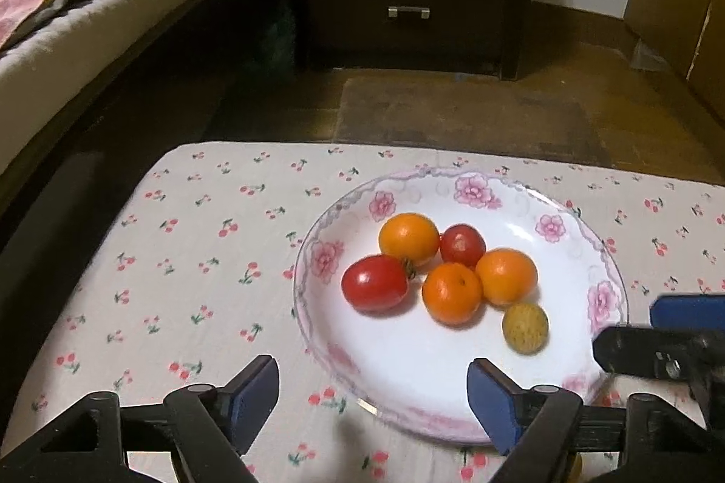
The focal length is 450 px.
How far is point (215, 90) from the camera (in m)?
0.590
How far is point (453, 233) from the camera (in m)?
0.262
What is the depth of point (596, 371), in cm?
20.3
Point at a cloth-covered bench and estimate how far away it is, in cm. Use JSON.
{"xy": [183, 241], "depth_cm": 29.7}
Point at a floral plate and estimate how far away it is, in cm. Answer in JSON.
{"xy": [590, 249], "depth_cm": 25.8}
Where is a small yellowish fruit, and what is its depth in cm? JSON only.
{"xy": [524, 327], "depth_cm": 22.7}
